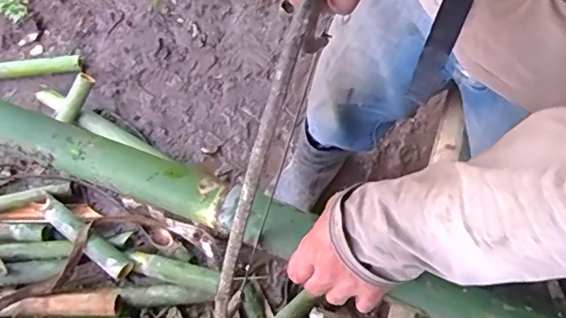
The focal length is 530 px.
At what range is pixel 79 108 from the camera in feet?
3.860

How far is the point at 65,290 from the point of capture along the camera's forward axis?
3.391 ft

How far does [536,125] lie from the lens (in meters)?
0.337

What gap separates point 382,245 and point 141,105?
3.120 ft

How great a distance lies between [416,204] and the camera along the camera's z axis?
1.373 feet

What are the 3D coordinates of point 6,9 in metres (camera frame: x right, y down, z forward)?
(-0.681, -0.369, 1.312)

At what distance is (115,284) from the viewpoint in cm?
106.9

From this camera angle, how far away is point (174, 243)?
1096 mm

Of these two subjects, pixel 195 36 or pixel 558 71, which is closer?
pixel 558 71

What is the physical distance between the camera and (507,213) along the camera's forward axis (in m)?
0.333

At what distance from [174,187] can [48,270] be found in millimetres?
649

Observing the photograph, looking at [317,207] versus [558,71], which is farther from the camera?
[317,207]

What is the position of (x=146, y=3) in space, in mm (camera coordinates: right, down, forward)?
(-344, -393, 1342)

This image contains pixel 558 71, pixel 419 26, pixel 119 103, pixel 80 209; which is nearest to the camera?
pixel 558 71

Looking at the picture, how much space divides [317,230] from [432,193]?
126mm

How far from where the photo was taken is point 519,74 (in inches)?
16.61

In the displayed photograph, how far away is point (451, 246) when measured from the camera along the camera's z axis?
39.7cm

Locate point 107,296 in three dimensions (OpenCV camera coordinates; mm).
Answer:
(-340, 266, 1032)

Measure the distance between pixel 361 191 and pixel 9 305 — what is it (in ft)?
2.574

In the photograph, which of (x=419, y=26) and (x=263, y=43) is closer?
(x=419, y=26)

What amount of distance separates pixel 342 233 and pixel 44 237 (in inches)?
33.02

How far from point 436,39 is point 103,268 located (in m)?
0.814

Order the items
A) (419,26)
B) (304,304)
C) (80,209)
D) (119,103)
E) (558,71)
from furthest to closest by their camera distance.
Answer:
1. (119,103)
2. (80,209)
3. (304,304)
4. (419,26)
5. (558,71)
